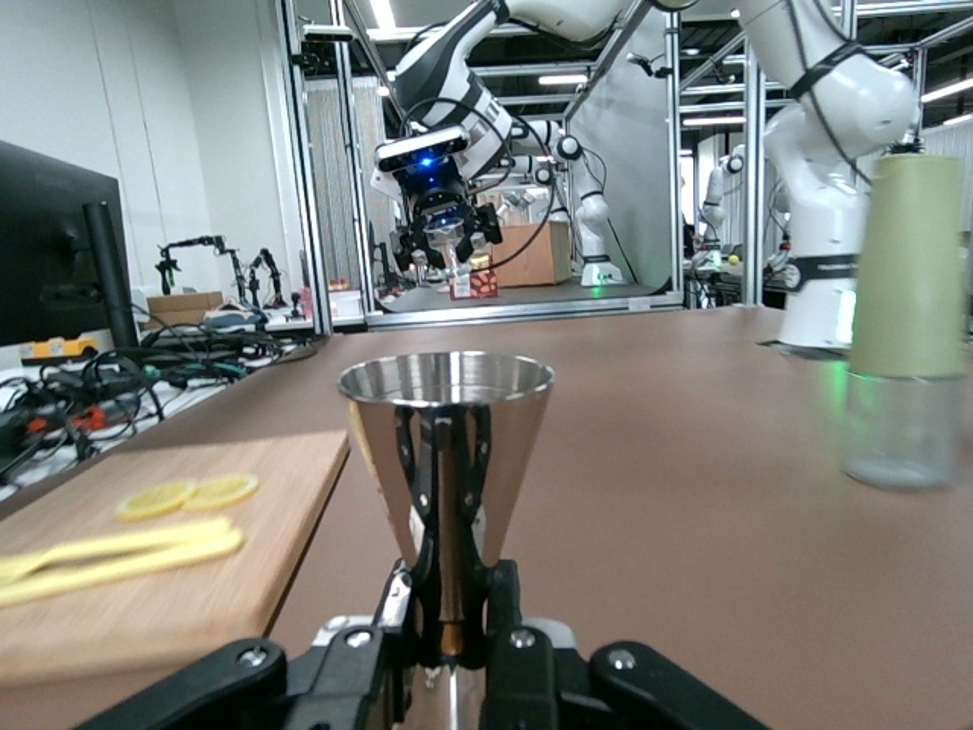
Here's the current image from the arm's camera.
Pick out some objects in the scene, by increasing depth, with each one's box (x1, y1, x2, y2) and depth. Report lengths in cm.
wooden cutting board: [0, 432, 348, 686], 30.1 cm
yellow tongs: [0, 517, 243, 607], 35.8 cm
light green cylinder: [850, 155, 967, 379], 40.2 cm
clear glass cup: [842, 373, 965, 490], 41.7 cm
lemon slice: [116, 479, 196, 520], 44.9 cm
lemon slice: [182, 474, 258, 511], 46.2 cm
clear glass cup: [424, 219, 471, 278], 72.6 cm
black computer monitor: [0, 141, 129, 345], 99.9 cm
brown cardboard box: [144, 292, 223, 328], 257.8 cm

